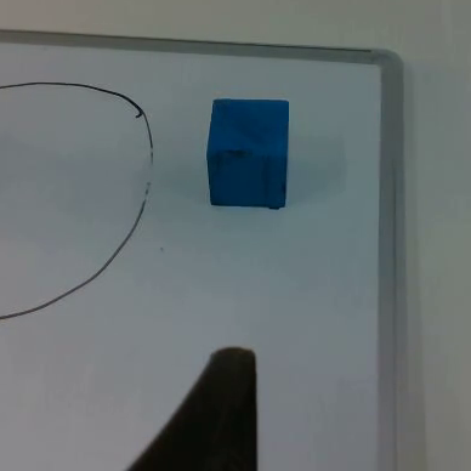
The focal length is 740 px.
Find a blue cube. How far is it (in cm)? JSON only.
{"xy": [249, 154], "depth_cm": 44.8}
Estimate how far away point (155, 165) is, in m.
0.509
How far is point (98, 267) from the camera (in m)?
0.455
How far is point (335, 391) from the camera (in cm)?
39.9
